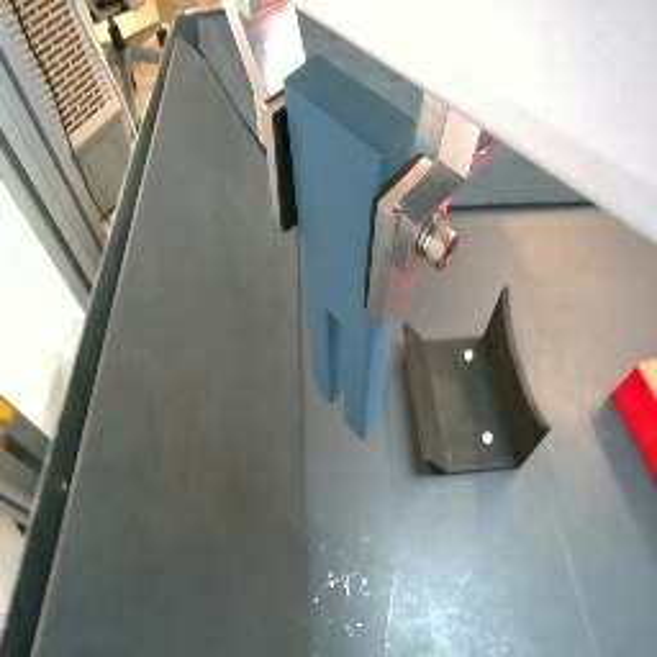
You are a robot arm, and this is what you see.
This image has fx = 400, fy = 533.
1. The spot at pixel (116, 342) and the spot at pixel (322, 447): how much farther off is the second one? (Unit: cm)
10.7
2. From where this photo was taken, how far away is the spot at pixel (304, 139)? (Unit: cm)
12.7
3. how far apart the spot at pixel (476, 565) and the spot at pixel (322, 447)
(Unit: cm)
16.9
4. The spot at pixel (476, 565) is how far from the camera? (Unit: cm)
37.0
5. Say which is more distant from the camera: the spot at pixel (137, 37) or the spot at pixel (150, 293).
spot at pixel (137, 37)
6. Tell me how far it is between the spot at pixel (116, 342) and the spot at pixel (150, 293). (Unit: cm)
4.9
